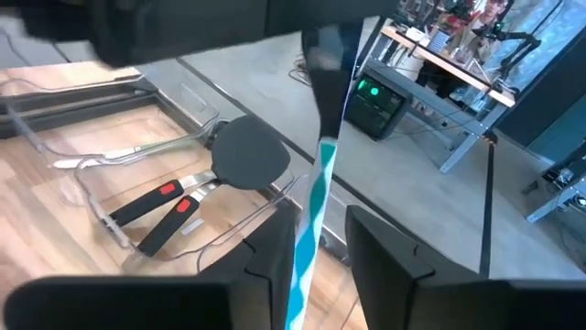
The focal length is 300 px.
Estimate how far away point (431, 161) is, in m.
2.991
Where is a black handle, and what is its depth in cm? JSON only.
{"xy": [186, 206], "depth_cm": 40.8}
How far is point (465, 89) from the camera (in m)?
3.344
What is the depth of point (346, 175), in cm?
228.1
